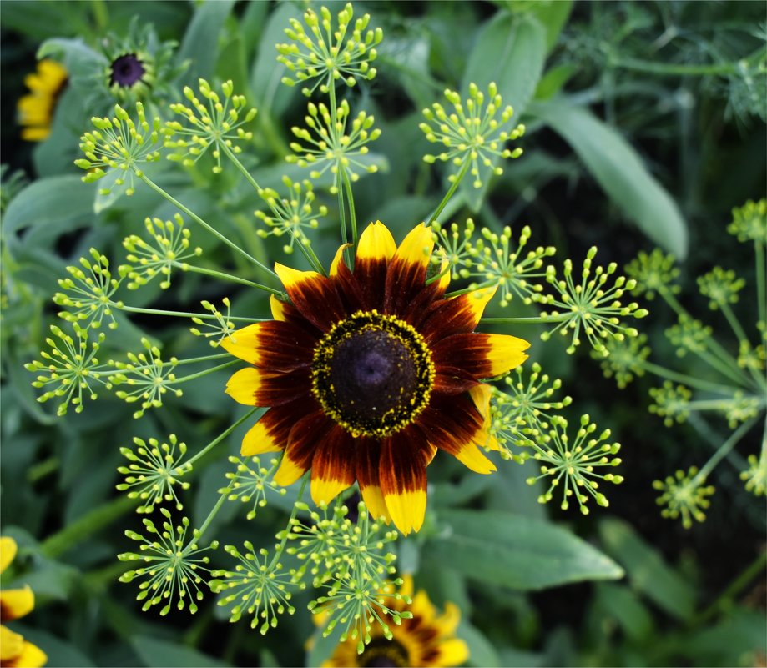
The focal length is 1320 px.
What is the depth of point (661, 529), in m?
0.611
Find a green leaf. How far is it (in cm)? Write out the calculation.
Location: (516, 550)
Opposite edges: (432, 539), (621, 569)
Apparent size = sqrt((621 - 432)**2 + (569 - 539)**2) = 191 px
True size ~ 6.6 cm
Distance = focal length * true size / apparent size = 1320 * 6.6 / 191 = 45.6 cm
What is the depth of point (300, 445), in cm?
34.8
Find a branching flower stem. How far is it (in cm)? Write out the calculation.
Location: (205, 225)
Opposite edges: (140, 177), (275, 277)
Apparent size = sqrt((275 - 140)**2 + (277 - 177)**2) = 168 px
True size ~ 4.2 cm
Distance = focal length * true size / apparent size = 1320 * 4.2 / 168 = 33.0 cm
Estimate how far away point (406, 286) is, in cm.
34.5
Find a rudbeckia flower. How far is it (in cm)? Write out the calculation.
Location: (371, 375)
Opposite edges: (291, 483), (431, 238)
Apparent size = sqrt((431 - 291)**2 + (483 - 238)**2) = 282 px
True size ~ 7.4 cm
Distance = focal length * true size / apparent size = 1320 * 7.4 / 282 = 34.6 cm
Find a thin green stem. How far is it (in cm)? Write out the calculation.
Location: (179, 313)
Opposite edges: (109, 304), (263, 321)
Apparent size = sqrt((263 - 109)**2 + (321 - 304)**2) = 155 px
True size ~ 3.8 cm
Distance = focal length * true size / apparent size = 1320 * 3.8 / 155 = 32.4 cm
